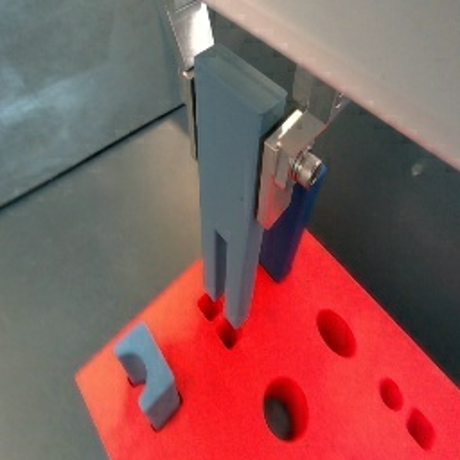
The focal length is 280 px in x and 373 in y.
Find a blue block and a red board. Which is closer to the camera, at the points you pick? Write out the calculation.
Blue block: at (238, 105), depth ≈ 11.1 cm
Red board: at (353, 383), depth ≈ 22.7 cm
Depths: 11.1 < 22.7
Answer: blue block
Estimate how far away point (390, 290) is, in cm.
29.9
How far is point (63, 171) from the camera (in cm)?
37.6
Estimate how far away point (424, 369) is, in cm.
23.6
